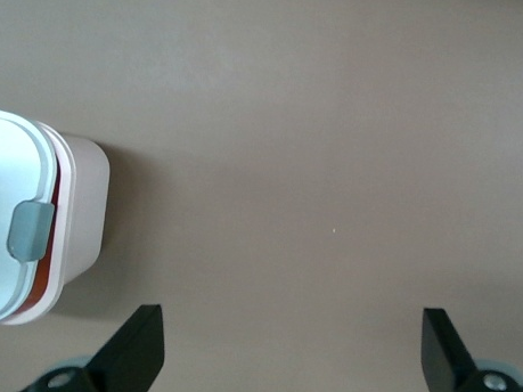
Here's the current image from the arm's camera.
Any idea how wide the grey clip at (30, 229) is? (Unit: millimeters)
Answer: 44mm
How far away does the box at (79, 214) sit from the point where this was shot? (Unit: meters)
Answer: 0.524m
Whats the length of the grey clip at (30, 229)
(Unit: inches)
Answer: 2.8in
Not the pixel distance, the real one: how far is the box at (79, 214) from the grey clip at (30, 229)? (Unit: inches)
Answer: 2.2in
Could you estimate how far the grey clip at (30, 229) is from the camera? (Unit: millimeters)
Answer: 476mm
